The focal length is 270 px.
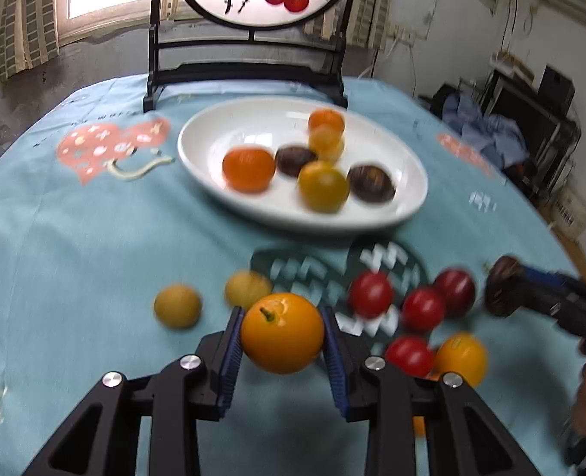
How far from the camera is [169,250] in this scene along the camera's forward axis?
17.2cm

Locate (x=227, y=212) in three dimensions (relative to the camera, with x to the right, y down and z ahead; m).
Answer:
(-0.051, -0.020, 0.202)

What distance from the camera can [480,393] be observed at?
131 mm

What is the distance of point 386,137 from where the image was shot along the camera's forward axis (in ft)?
1.021

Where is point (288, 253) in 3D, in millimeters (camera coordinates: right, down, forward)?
(-4, 11, 189)

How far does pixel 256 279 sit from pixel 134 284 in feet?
0.270

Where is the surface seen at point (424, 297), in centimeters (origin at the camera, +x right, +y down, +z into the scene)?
(8.8, 3.9, 15.9)

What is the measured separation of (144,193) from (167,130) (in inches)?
4.94

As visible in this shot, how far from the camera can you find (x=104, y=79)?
0.716 m

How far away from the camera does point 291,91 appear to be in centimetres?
47.8

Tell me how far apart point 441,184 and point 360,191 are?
6.33 inches

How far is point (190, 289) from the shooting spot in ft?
0.455

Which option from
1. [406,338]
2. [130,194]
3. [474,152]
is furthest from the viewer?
[474,152]

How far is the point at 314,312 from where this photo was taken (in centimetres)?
10.4

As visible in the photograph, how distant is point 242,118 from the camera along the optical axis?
12.19 inches

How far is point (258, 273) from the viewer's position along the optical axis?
0.169m

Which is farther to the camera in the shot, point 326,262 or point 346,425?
point 326,262

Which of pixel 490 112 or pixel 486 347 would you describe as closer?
pixel 486 347

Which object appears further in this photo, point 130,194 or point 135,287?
point 130,194

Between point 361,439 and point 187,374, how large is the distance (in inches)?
4.26

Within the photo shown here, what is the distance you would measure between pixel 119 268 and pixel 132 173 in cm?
11.3

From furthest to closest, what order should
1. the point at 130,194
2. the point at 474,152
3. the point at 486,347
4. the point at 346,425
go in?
1. the point at 474,152
2. the point at 130,194
3. the point at 486,347
4. the point at 346,425

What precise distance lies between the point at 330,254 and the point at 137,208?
162 millimetres
